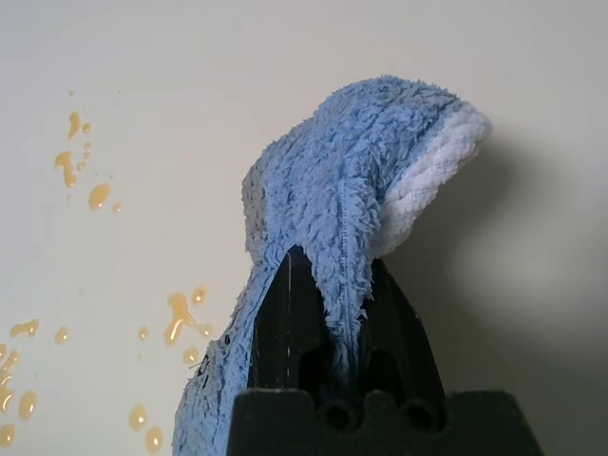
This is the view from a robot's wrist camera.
viewer distance to the cloth seen at x=351, y=237: 90 millimeters.
the surface at x=491, y=427 depth estimate: 58 millimeters.
excess range of the surface at x=165, y=419 relative to the surface at x=333, y=317: 93 millimeters.
